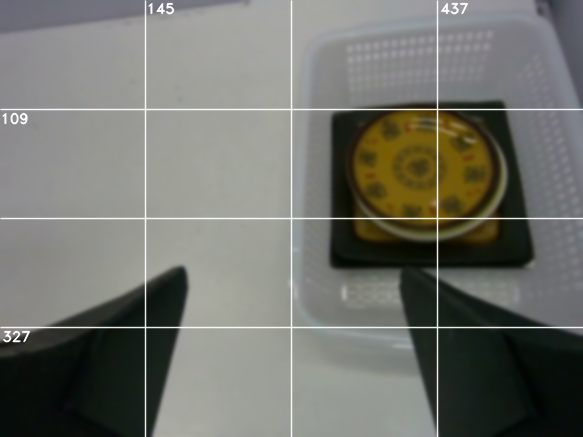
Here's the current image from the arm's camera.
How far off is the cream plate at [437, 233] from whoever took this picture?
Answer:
35.0 centimetres
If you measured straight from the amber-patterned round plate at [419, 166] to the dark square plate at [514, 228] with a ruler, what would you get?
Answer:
11.3 centimetres
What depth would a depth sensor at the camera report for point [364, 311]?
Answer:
39.3 centimetres
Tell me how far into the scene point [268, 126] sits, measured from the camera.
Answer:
51.0 centimetres
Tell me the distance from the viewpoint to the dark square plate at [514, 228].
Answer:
35.9 centimetres
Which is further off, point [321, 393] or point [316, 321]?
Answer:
Point [321, 393]
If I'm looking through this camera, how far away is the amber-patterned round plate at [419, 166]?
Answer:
38.0 centimetres
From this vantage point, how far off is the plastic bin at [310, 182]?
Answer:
36.6 centimetres
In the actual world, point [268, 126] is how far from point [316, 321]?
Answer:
30.9 centimetres
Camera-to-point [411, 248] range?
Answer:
37.0 centimetres
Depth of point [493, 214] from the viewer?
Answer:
36.9 centimetres
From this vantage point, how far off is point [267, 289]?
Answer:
42.4 centimetres
